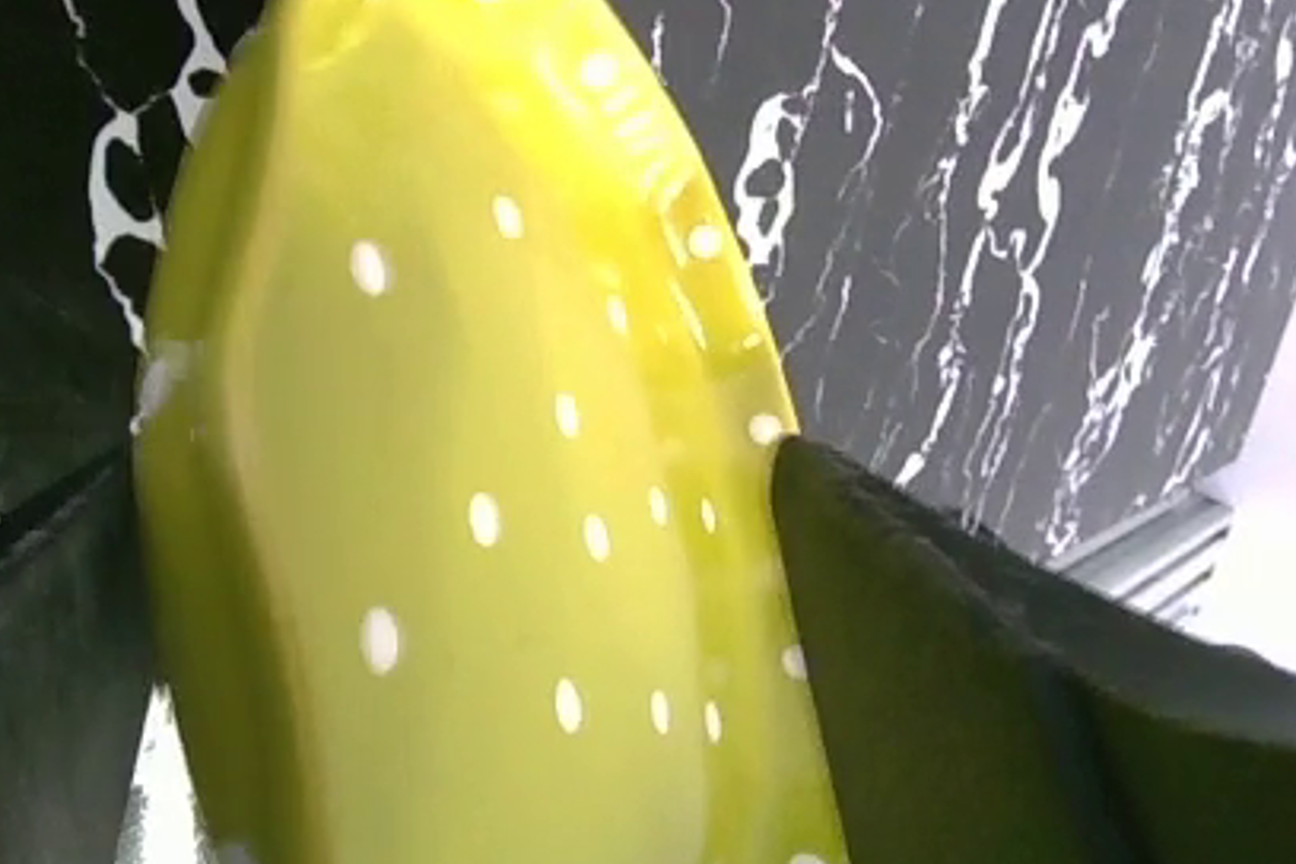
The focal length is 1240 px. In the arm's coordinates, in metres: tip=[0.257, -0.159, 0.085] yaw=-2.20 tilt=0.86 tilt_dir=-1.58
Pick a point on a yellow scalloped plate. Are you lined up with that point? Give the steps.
Yellow scalloped plate: pixel (481, 655)
Where the gripper would land if it went straight down: (166, 277)
Gap right in the picture ≈ -0.010 m (as if seen from straight overhead; perspective puts the point's pixel right of the landing spot)
Gap up in the picture ≈ -0.016 m
Picture right, in the arm's axes = (cos(yaw), sin(yaw)) = (cos(-2.20), sin(-2.20)) = (-0.589, -0.808)
Picture up, in the arm's axes = (-sin(yaw), cos(yaw)) = (0.808, -0.589)
Move = gap right · picture right + gap up · picture up = -0.010 · (-0.589, -0.808) + (-0.016) · (0.808, -0.589) = (-0.007, 0.018) m
Target = tip + move = (0.257, -0.159) + (-0.007, 0.018) = (0.250, -0.141) m
Length of the move = √((-0.007)² + 0.018²) = 0.019 m
Lined up (within 0.02 m)? 0.019 < 0.02, so yes
